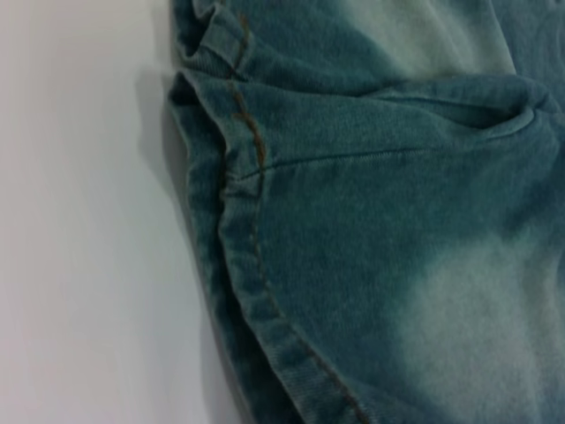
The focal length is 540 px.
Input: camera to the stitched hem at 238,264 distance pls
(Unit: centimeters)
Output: 19.1
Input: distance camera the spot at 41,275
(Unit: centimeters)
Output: 15.0
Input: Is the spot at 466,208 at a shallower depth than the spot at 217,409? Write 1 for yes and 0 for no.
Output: 0
